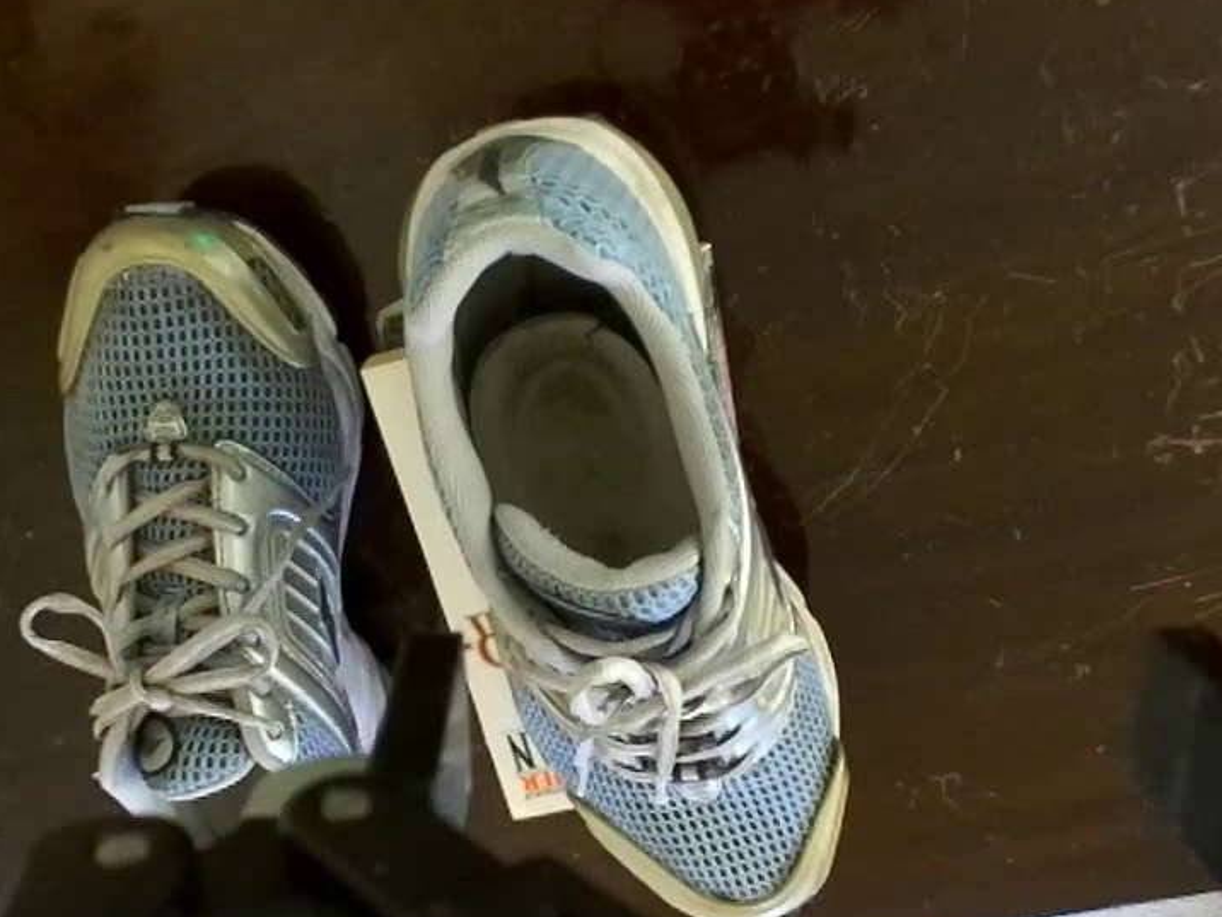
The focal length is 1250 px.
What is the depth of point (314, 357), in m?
0.417
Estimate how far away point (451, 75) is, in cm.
41.3
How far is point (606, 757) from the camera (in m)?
0.381
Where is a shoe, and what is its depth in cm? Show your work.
Pixel: (669, 660)
Opposite edges: (474, 575), (746, 491)
Size in the image = sqrt((746 - 474)**2 + (575 - 491)**2) = 285 px
True size ~ 7.3 cm
Depth = focal length * true size / size in the image = 1250 * 7.3 / 285 = 32.0 cm
